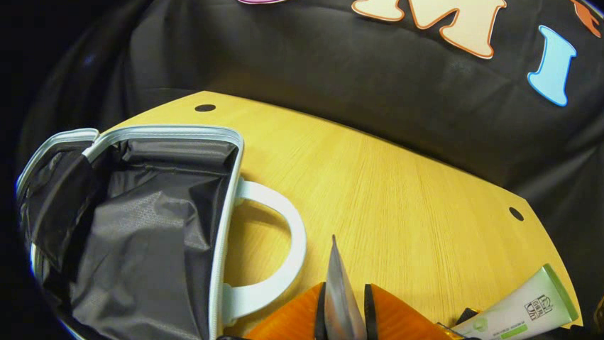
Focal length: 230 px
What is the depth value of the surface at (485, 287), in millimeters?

183 mm

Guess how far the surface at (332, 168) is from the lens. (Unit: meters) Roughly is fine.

0.38 m

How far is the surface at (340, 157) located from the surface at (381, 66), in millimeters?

262 mm

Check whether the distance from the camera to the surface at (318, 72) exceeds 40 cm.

Yep

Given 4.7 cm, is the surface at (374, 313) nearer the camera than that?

Nope

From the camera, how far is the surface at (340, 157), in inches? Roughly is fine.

16 in

